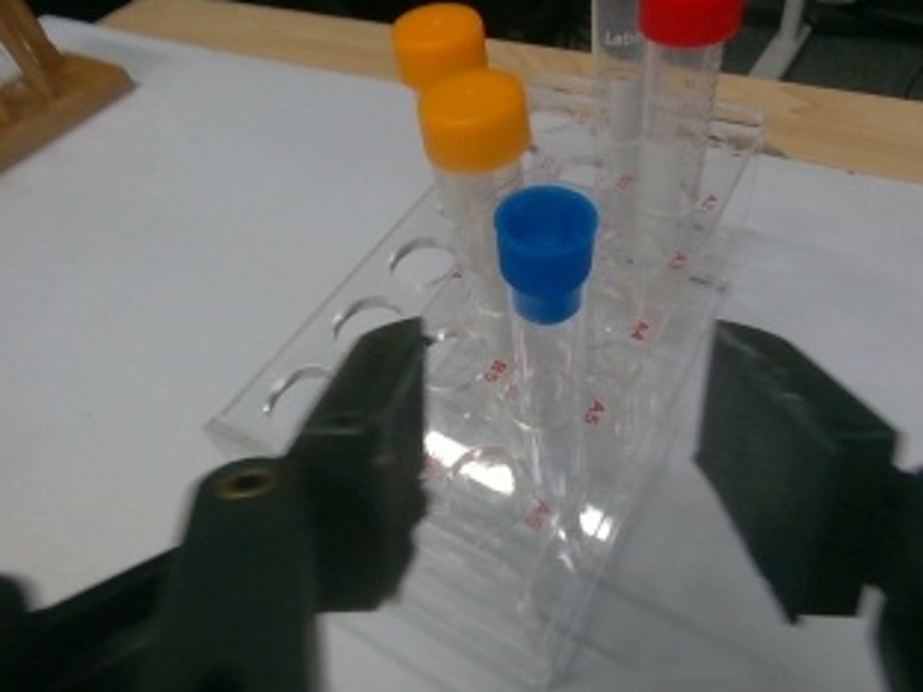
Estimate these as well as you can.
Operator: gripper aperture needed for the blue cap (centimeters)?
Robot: About 1.4cm
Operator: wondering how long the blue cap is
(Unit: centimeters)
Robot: About 2.3cm
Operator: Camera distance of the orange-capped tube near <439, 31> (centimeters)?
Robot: About 14.0cm
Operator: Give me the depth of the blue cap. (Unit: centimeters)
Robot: About 10.3cm
